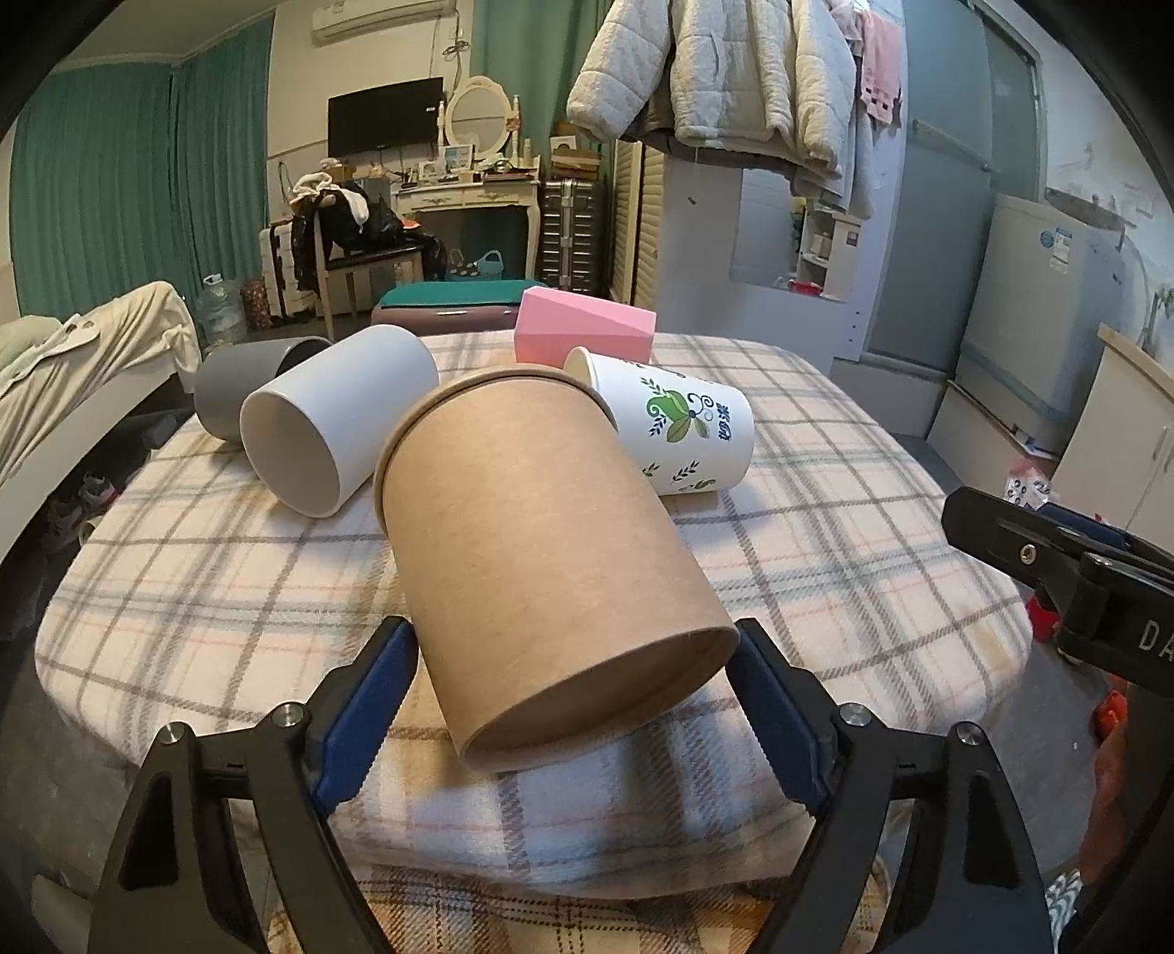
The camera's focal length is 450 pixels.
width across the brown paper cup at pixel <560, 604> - 2.6 inches.
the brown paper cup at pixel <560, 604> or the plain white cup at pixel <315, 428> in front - The brown paper cup.
